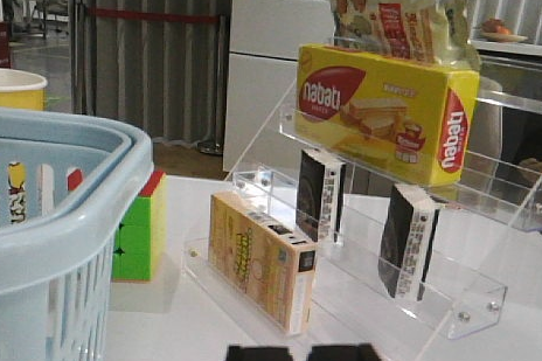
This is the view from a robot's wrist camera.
**Question:** Tell me if the yellow Nabati box at pixel x=395, y=115 is wider than 20 centimetres. (yes/no)
**Answer:** no

